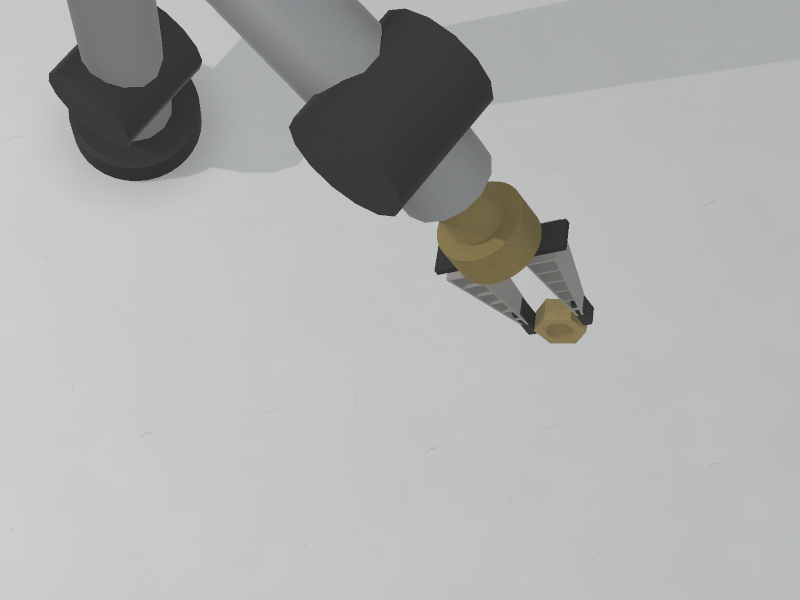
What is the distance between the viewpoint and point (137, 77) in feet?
4.292

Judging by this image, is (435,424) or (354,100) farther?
(435,424)

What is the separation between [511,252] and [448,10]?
49.7 centimetres

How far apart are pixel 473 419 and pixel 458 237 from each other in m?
0.341

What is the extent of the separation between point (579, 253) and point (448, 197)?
0.435 meters

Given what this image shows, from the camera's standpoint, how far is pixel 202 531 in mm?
1339

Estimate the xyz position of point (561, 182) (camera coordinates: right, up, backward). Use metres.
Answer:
(0.141, 0.103, -1.457)

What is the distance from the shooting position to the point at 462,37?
4.922 ft

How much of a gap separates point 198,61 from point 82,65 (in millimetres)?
98

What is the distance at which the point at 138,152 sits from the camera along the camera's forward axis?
140.9 centimetres

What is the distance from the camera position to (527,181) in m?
1.456

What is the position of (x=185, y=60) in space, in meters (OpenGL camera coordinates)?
(-0.173, 0.193, -1.347)

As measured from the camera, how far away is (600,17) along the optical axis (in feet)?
4.968

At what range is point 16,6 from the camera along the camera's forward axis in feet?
4.882

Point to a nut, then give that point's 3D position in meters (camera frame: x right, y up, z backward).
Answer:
(558, 323), at (0.110, -0.016, -1.161)

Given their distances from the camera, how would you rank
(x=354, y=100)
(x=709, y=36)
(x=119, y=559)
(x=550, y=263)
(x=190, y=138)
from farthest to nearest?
(x=709, y=36) → (x=190, y=138) → (x=119, y=559) → (x=550, y=263) → (x=354, y=100)

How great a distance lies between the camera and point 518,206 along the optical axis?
1075 mm

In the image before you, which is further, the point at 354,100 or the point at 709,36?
the point at 709,36
